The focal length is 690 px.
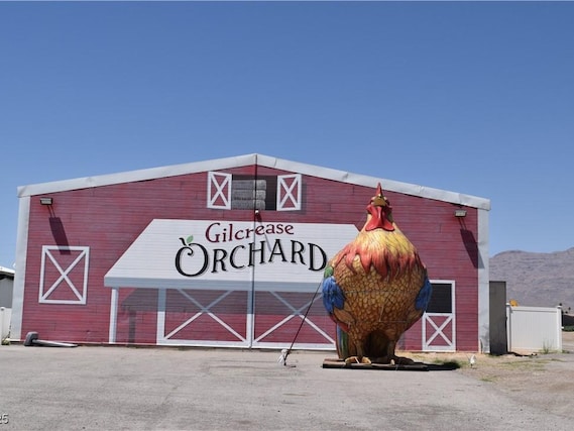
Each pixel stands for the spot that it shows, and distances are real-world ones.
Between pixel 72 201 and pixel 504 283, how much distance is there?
47.2 ft

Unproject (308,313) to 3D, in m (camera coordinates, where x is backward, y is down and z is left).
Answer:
(-21.02, 2.96, -0.64)

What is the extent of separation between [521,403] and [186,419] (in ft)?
17.3

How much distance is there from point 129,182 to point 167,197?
128 centimetres

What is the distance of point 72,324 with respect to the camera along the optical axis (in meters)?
20.7

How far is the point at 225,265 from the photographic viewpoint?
2116 cm

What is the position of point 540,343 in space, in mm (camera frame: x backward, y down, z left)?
(-24635, 4519, -8929)

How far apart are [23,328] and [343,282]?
11067mm

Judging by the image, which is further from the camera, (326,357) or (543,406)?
(326,357)

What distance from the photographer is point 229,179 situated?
2160cm

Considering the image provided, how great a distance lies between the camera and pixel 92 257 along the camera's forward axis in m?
21.0

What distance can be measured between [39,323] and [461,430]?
617 inches

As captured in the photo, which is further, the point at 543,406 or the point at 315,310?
the point at 315,310

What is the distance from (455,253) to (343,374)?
8640 mm

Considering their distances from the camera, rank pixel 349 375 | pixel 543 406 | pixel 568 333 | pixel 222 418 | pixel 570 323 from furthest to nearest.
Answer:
1. pixel 570 323
2. pixel 568 333
3. pixel 349 375
4. pixel 543 406
5. pixel 222 418

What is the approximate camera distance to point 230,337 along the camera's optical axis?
68.6 ft

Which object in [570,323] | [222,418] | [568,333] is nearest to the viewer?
[222,418]

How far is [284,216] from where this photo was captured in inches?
846

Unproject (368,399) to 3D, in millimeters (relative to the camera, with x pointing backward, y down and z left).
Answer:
(-10524, 2779, -1236)

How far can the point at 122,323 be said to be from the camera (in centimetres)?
2079

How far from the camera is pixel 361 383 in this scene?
495 inches

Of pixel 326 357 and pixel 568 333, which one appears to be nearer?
pixel 326 357

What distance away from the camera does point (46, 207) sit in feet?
69.8
